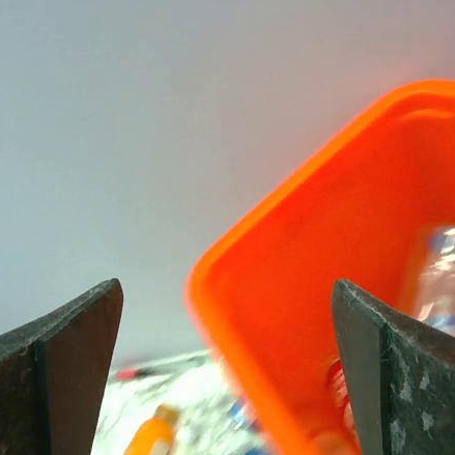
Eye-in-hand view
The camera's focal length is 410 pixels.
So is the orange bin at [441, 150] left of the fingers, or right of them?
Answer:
right
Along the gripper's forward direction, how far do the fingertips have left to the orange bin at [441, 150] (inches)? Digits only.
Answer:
9.3
